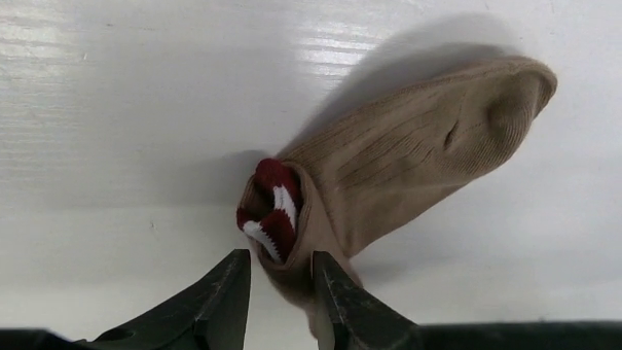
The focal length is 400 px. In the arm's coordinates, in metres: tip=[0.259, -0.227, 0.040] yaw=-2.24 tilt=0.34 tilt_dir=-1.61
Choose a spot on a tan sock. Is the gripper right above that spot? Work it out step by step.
Tan sock: pixel (412, 146)
Spot straight below the gripper: (280, 257)
Gap right in the picture ≈ 0.061 m
Gap up in the picture ≈ 0.024 m
Picture right, in the arm's axes = (cos(yaw), sin(yaw)) = (cos(-2.24), sin(-2.24)) = (-0.620, -0.784)
Picture up, in the arm's axes = (-sin(yaw), cos(yaw)) = (0.784, -0.620)
Move = gap right × picture right + gap up × picture up = 0.061 × (-0.620, -0.784) + 0.024 × (0.784, -0.620) = (-0.019, -0.063) m
New position = tip + move = (0.259, -0.227) + (-0.019, -0.063) = (0.240, -0.290) m
Length of the move = √((-0.019)² + (-0.063)²) = 0.066 m
Lined up (within 0.02 m)? 0.066 ≥ 0.02, so no
